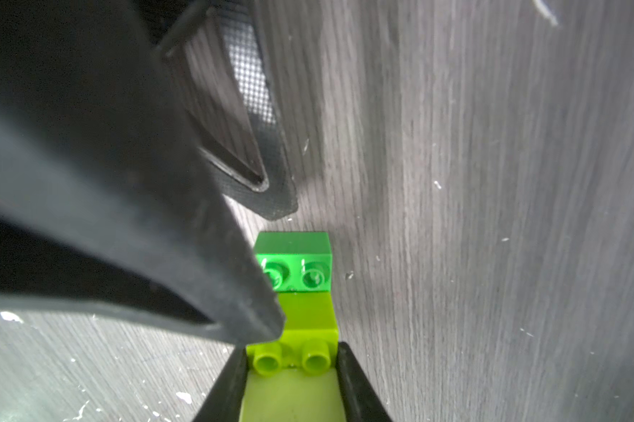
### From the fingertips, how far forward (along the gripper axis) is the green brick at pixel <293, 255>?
Roughly 14 mm.

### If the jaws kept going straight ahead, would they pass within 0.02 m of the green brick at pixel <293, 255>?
no

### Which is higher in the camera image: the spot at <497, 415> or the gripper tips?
The gripper tips.

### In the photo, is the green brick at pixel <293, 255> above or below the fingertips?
Above.

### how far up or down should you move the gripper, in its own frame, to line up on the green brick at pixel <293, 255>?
Up by 34 mm.

